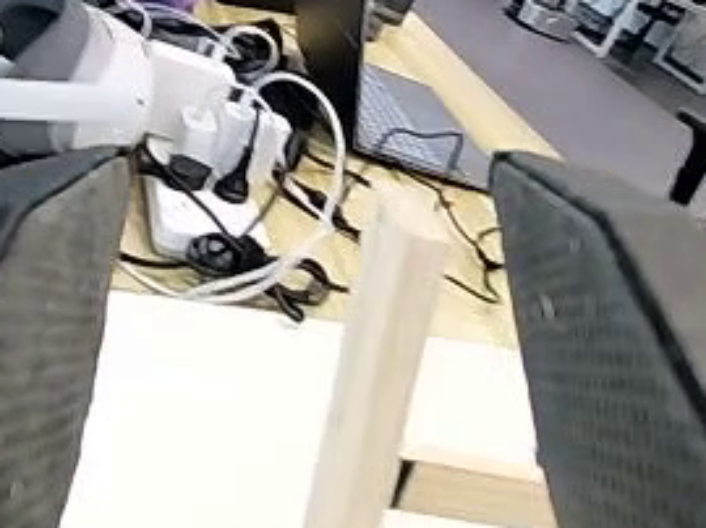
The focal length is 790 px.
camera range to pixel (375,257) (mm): 225
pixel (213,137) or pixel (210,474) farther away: pixel (213,137)
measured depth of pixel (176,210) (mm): 605
